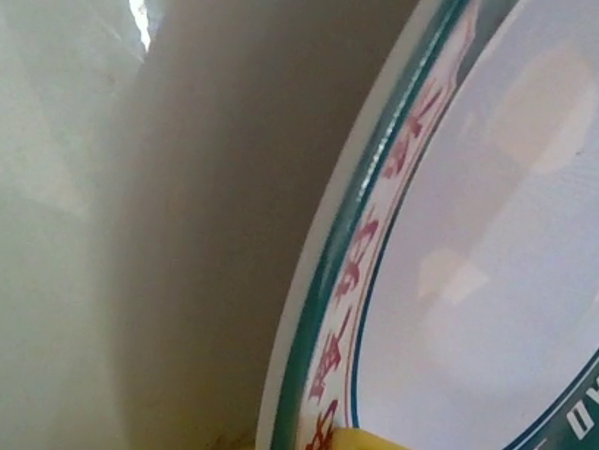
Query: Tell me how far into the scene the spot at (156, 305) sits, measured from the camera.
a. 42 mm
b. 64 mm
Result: b
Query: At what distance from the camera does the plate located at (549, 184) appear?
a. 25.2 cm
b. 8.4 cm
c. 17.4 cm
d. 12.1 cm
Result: d
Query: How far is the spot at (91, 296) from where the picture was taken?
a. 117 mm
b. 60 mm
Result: b
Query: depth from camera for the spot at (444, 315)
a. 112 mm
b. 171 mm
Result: a
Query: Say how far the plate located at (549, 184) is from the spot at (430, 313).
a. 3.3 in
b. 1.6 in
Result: b
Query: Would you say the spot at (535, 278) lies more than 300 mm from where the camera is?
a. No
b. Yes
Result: a
